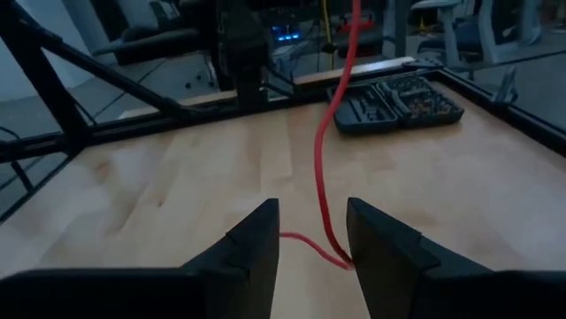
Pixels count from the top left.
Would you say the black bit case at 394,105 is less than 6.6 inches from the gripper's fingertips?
no

